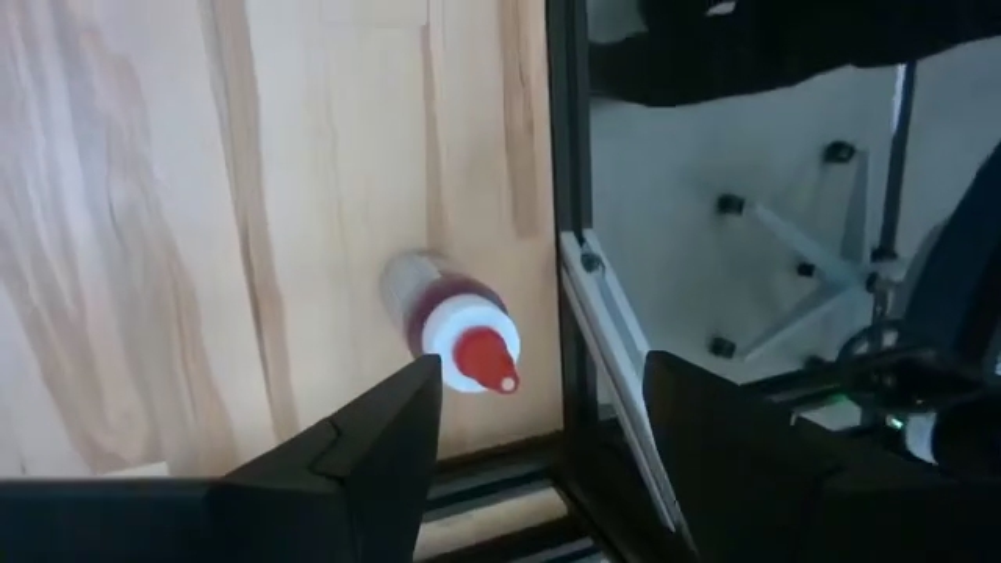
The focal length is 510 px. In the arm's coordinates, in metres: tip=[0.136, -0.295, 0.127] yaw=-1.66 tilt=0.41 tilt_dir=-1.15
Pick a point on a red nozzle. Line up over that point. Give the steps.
Red nozzle: at (485, 362)
Going straight down, the gripper lands at: (486, 331)
Offset right in the picture ~ -0.002 m
Offset up in the picture ~ -0.007 m
Picture right, in the arm's axes = (cos(yaw), sin(yaw)) = (cos(-1.66), sin(-1.66)) = (-0.089, -0.996)
Picture up, in the arm's axes = (-sin(yaw), cos(yaw)) = (0.996, -0.089)
Move = offset right * picture right + offset up * picture up = -0.002 * (-0.089, -0.996) + (-0.007) * (0.996, -0.089) = (-0.007, 0.003) m
Goal = tip + move = (0.136, -0.295) + (-0.007, 0.003) = (0.129, -0.292) m
Length of the move = sqrt((-0.007)**2 + 0.003**2) = 0.008 m
Lined up to begin with (within 0.02 m)? 0.008 < 0.02, so yes
